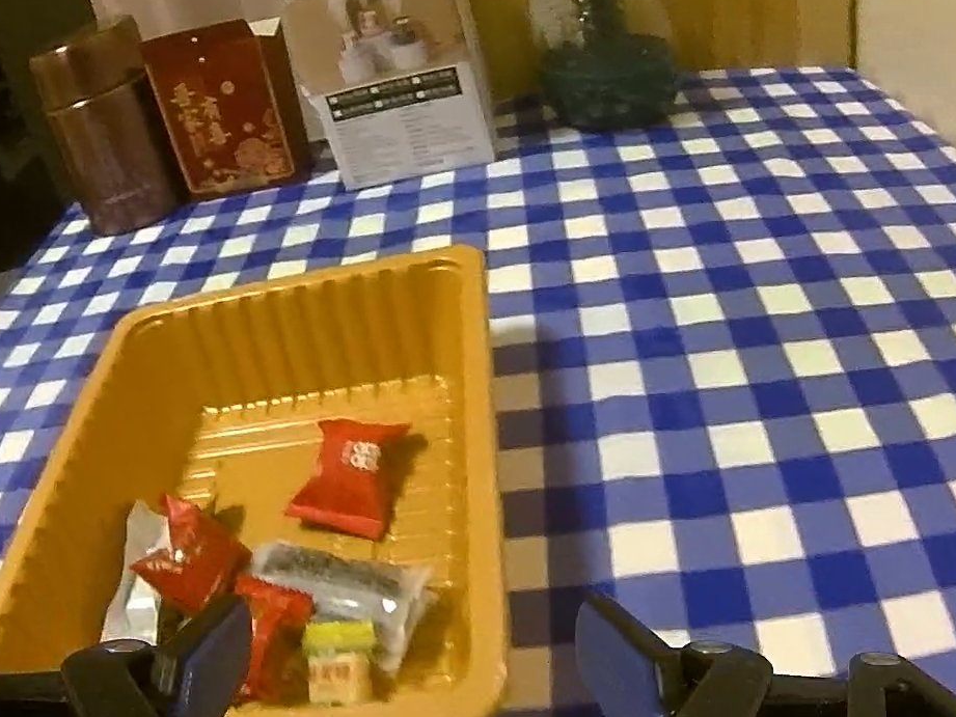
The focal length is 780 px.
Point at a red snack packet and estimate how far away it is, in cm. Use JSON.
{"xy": [344, 495], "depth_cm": 35.8}
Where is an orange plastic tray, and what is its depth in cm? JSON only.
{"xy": [206, 396], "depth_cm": 45.1}
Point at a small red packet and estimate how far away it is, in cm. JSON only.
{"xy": [274, 607], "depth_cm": 29.5}
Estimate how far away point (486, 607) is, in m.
0.24
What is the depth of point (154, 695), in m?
0.09
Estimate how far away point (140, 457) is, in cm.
39.7
